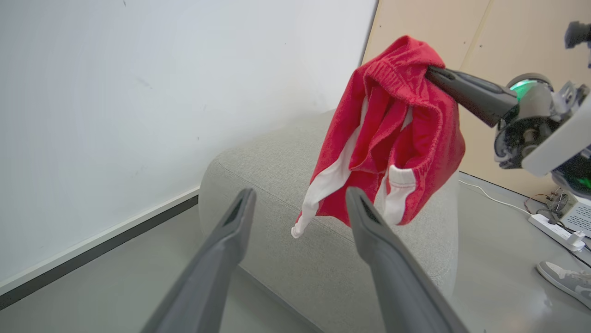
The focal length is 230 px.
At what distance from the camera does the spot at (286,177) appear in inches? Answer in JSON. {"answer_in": 18.4}
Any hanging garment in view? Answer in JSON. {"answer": true}
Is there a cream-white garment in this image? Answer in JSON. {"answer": false}
